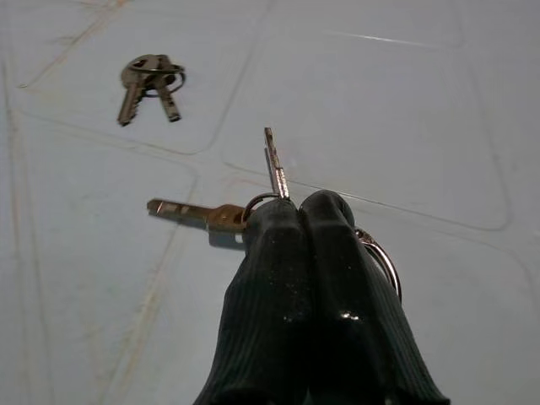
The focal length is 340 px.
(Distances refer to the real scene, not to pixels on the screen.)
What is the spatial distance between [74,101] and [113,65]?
0.105 feet

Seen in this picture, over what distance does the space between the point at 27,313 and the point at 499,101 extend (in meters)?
0.192

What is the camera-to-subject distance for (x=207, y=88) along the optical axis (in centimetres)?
16.1

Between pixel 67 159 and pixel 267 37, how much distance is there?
0.397ft

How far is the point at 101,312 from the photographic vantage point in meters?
0.097

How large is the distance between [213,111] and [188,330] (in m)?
0.094

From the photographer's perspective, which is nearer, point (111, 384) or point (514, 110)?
point (111, 384)

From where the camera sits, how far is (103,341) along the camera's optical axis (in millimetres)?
92

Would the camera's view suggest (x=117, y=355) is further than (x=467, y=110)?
No

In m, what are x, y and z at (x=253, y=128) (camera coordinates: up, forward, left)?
(0.030, 0.143, 0.007)

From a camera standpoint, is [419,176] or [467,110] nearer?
[419,176]

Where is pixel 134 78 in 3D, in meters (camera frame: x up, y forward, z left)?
(0.059, 0.163, 0.066)

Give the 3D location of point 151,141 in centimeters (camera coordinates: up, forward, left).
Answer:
(2.5, 14.0, 4.9)

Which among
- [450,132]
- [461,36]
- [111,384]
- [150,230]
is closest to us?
[111,384]

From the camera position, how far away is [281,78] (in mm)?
165

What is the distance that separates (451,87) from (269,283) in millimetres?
142

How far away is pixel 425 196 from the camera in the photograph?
4.62 inches

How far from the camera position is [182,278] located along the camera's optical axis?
0.102 m

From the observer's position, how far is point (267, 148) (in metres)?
0.135

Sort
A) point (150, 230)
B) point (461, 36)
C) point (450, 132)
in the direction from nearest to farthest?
point (150, 230) → point (450, 132) → point (461, 36)

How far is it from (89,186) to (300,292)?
0.099 metres

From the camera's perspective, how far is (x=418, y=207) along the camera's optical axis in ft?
0.375

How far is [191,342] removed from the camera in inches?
3.57
